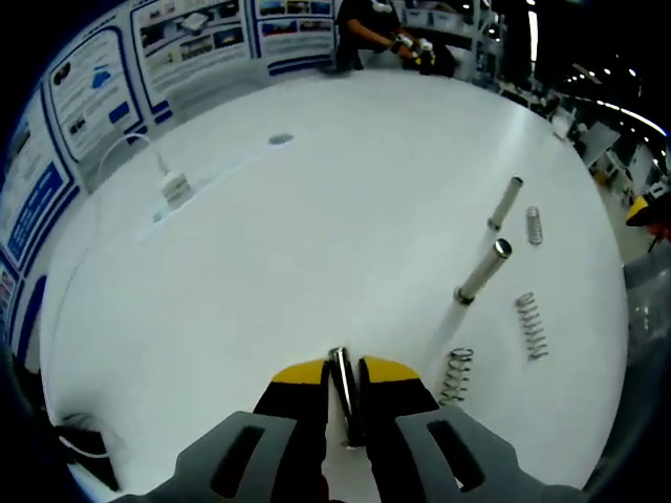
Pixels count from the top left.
Looking through the camera, pixel [395, 96] is about forty-six centimetres away.
The z-distance from the camera to pixel [330, 281] is fifteen centimetres.
The nearer to the camera, of pixel [353, 117] and pixel [311, 301], is pixel [311, 301].
distance from pixel [311, 301] to pixel [353, 117] is roughly thirty-five centimetres
The camera is separated from pixel [250, 106] by forty-eight centimetres.
In this photo, of pixel [191, 132] and pixel [288, 341], the more distant one is pixel [191, 132].
